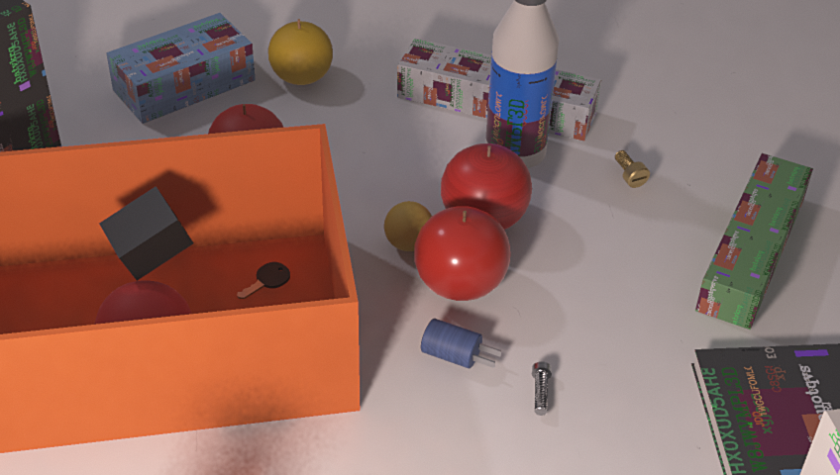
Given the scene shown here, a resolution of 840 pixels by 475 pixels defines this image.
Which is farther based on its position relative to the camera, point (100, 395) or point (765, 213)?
point (765, 213)

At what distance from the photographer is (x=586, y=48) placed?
1327 mm

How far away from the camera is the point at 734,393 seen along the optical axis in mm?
975

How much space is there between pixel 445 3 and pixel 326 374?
571 millimetres

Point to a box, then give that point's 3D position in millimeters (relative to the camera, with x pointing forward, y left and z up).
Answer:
(754, 241), at (1066, -277, -4)

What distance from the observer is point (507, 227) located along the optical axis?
1.102m

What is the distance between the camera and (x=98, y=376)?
902mm

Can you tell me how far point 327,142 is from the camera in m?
1.019

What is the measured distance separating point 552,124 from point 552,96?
2.62 inches

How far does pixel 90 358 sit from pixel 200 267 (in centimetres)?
20.5

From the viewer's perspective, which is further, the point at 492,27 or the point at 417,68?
the point at 492,27

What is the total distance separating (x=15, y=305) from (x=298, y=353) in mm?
273

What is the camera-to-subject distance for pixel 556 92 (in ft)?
3.959

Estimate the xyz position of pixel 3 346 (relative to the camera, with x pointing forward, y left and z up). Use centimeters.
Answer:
(86.7, 28.0, -7.4)

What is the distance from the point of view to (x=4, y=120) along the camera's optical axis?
109.9cm

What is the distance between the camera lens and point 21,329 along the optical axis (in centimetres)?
102.6

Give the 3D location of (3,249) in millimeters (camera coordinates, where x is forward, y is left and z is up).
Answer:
(1065, 344, -10)

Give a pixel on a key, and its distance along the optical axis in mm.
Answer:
[267,278], 1068 mm

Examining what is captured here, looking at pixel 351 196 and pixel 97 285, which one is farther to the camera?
pixel 351 196
